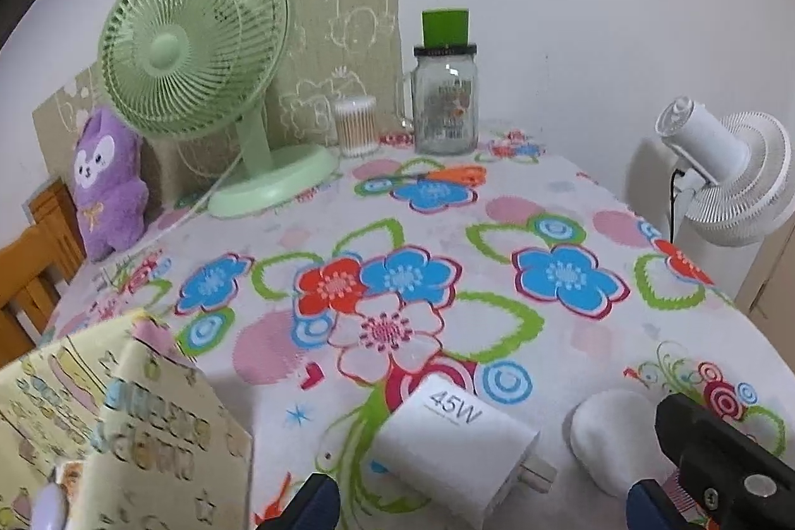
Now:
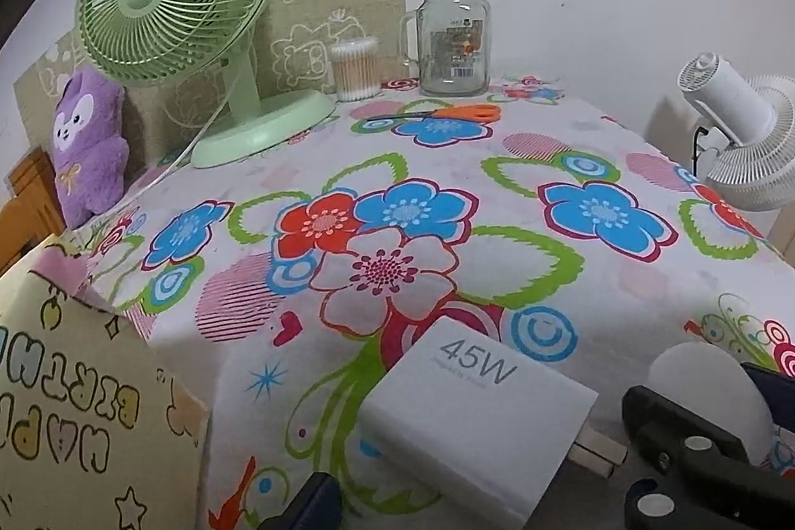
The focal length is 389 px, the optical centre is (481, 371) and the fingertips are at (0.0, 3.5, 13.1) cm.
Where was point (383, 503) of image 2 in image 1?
[387, 506]
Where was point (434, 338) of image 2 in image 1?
[424, 389]
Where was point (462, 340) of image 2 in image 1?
[445, 391]
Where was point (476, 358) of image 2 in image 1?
[454, 405]
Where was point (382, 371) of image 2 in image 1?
[386, 413]
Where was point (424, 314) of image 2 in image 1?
[417, 368]
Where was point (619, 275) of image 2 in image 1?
[572, 333]
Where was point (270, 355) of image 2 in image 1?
[299, 397]
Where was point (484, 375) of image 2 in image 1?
[459, 417]
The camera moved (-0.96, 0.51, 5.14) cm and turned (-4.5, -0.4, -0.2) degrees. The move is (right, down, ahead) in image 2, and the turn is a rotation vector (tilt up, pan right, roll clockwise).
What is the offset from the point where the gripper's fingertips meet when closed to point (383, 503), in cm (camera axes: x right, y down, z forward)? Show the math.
Same point in image 1: (387, 506)
Lens distortion: too large to triangulate
Depth ≈ 11.4 cm
Right of the camera ≈ -3.0 cm
Down from the camera ≈ 4.1 cm
Offset = (right, down, depth) − fingertips = (-3.0, 4.1, 11.4) − (0.0, 3.5, 13.1) = (-3.0, 0.6, -1.7) cm
Between the fingers? maybe
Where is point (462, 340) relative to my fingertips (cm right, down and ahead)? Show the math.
Same point in image 1: (445, 391)
Lens distortion: too large to triangulate
Depth ≈ 11.7 cm
Right of the camera = (x − centre x) × depth / focal length = (462 − 481) × 11.7 / 389 = -0.6 cm
Down from the camera = (y − centre y) × depth / focal length = (340 − 371) × 11.7 / 389 = -0.9 cm
Offset = (right, down, depth) − fingertips = (-0.6, -0.9, 11.7) − (0.0, 3.5, 13.1) = (-0.6, -4.4, -1.4) cm
Between the fingers? no
